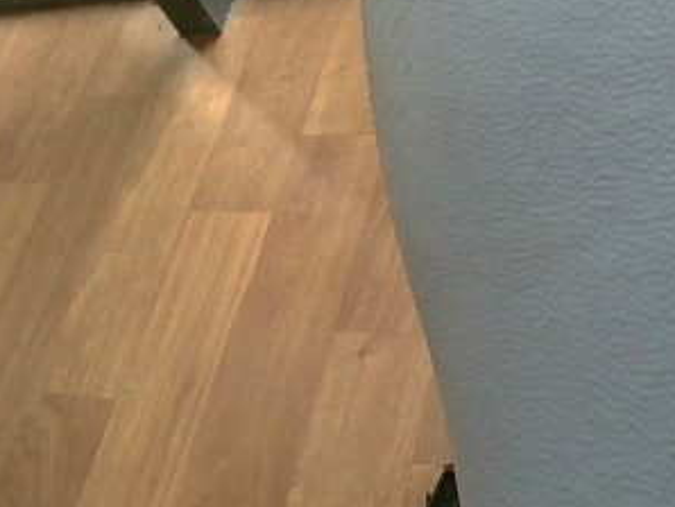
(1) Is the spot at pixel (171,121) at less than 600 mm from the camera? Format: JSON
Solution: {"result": false}
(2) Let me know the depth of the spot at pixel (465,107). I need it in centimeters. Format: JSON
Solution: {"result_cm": 7}
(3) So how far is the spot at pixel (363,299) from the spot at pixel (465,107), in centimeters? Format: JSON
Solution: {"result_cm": 79}
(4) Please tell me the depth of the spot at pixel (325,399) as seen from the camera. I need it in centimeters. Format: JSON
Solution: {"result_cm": 81}
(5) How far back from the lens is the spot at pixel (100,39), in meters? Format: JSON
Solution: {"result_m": 1.28}
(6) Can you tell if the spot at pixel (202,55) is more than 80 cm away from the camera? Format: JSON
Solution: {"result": true}
